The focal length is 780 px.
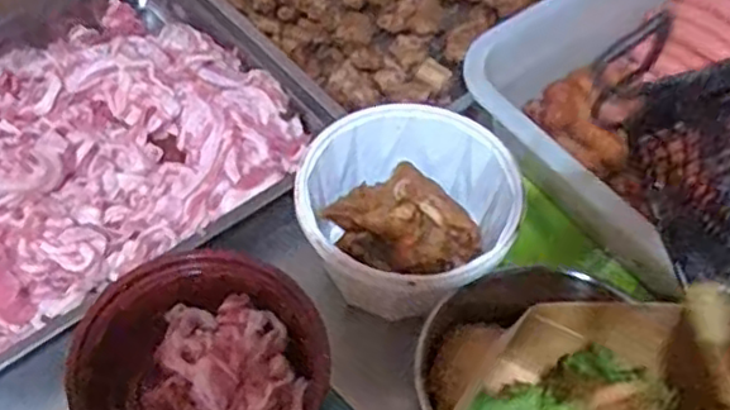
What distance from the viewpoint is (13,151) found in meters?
0.624

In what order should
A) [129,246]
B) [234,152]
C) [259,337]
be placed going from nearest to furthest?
[259,337] → [129,246] → [234,152]

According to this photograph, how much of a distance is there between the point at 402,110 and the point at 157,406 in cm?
29.6

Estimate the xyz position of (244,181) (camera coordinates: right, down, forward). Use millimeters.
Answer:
(-102, -20, 653)

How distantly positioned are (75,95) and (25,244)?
0.538 feet

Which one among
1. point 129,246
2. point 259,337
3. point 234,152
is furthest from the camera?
point 234,152

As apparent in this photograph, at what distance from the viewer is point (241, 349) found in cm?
52.2

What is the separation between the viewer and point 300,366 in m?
0.526

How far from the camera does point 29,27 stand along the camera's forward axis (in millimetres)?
729

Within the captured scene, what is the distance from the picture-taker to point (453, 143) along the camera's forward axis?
2.097ft

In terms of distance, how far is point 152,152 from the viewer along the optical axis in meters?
0.677

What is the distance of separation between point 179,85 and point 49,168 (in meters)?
0.138

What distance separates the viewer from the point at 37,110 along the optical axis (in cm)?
66.4

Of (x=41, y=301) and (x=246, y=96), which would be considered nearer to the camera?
(x=41, y=301)

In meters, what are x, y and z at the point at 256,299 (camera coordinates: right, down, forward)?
(-0.079, 0.068, 0.553)

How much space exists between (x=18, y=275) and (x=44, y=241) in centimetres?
3.3

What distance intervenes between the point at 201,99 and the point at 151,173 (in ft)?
0.270

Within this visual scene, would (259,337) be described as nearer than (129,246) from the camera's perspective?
Yes

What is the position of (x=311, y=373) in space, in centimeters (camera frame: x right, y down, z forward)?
(-3.6, 11.5, 52.3)

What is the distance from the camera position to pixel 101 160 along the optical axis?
25.77 inches

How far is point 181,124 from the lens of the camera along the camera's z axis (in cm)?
68.8

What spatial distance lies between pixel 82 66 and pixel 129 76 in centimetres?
5.5

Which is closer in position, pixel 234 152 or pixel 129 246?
pixel 129 246
